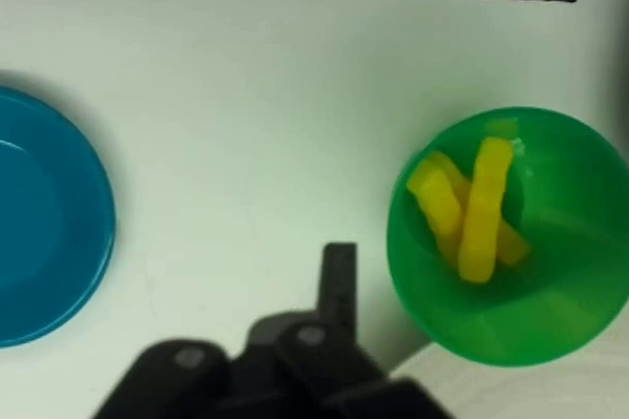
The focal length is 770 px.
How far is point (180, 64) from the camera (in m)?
0.291
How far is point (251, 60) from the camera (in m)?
0.292
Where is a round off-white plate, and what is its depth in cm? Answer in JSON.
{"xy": [589, 405], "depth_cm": 31.3}
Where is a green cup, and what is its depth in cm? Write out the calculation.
Position in the image: (515, 321)
Opposite edges: (515, 108), (515, 365)
Span in pixels = 365 − 108 = 257 px
Physical span ≈ 7.8 cm
Distance = focal length × physical span / span in pixels = 770 × 7.8 / 257 = 23.4 cm
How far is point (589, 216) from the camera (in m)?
0.256
